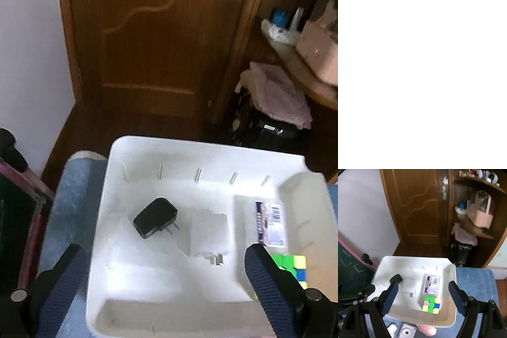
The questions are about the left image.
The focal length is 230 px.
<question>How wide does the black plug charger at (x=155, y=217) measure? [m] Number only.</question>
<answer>0.042</answer>
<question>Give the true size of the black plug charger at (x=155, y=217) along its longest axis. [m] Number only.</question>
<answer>0.063</answer>
